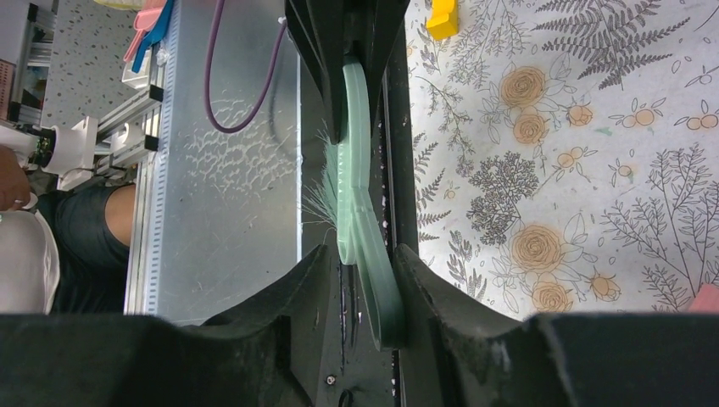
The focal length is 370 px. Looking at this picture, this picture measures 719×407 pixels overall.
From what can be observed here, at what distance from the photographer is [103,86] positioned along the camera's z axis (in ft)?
6.310

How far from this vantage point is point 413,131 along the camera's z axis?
0.392 metres

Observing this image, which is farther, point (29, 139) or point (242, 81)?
point (29, 139)

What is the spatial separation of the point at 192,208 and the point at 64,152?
468mm

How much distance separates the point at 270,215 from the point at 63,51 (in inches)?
80.64

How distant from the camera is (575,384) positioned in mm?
31

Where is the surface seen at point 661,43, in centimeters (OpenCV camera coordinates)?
(22.9, -12.6, 27.8)

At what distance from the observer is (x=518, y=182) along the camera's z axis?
1.057 ft

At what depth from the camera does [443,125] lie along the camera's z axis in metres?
0.372

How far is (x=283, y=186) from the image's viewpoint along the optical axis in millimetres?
488

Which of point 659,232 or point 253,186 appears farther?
point 253,186

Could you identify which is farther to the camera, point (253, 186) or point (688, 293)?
point (253, 186)

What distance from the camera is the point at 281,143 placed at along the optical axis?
0.503 m

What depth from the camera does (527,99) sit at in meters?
0.329

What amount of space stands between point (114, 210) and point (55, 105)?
53.92 inches

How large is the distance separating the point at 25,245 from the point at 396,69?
100.0 centimetres

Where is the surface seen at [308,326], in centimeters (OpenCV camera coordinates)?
(-1.3, 2.8, 8.8)
